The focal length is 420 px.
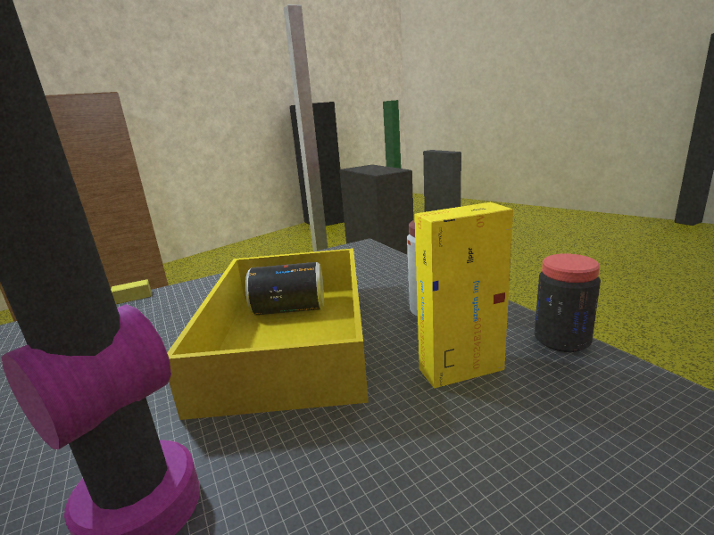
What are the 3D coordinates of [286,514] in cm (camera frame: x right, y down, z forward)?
(-5.5, 19.3, 32.6)

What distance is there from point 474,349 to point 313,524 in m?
0.236

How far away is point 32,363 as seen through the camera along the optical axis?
24.7 centimetres

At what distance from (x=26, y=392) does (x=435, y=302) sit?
329 millimetres

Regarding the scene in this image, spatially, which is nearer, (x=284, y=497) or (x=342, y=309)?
(x=284, y=497)

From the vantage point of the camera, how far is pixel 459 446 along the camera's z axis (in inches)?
14.81

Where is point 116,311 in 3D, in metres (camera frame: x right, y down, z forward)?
(-0.166, 0.030, 0.287)

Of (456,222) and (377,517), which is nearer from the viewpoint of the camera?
(377,517)

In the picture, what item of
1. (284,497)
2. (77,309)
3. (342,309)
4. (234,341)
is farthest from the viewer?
(342,309)

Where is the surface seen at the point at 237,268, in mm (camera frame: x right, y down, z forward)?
(-197, 2, 688)

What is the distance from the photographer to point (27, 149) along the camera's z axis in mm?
228

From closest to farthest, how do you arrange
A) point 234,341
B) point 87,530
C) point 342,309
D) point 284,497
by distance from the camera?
point 87,530
point 284,497
point 234,341
point 342,309

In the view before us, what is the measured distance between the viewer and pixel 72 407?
0.251m

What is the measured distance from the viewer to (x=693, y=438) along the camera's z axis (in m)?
0.364

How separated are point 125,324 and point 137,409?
6.3 centimetres

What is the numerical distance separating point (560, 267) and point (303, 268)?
0.344m

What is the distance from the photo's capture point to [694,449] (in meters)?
0.352

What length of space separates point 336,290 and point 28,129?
1.706 feet

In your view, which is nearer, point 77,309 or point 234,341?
point 77,309

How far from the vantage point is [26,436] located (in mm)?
434

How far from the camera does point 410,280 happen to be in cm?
59.3

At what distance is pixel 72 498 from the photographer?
1.026 ft

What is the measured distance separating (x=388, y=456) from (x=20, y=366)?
0.282 metres
